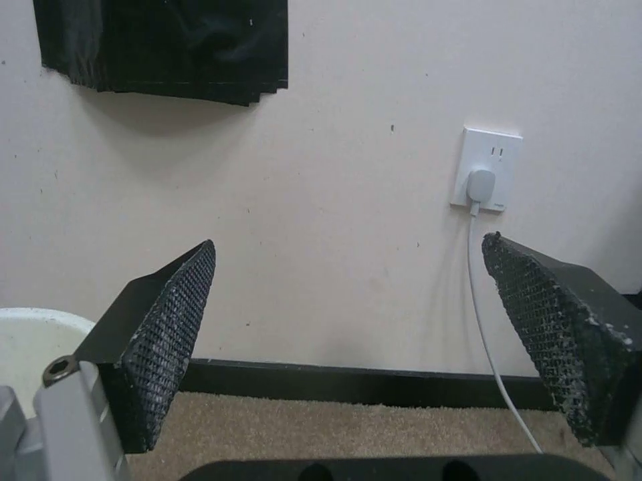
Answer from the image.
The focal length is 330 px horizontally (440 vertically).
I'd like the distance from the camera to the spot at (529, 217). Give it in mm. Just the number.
501
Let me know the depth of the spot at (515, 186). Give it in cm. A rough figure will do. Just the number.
49
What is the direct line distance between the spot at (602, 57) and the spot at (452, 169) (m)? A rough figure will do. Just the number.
0.22
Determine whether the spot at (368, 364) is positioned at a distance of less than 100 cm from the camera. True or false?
True.
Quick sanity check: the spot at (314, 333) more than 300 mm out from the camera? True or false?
True.
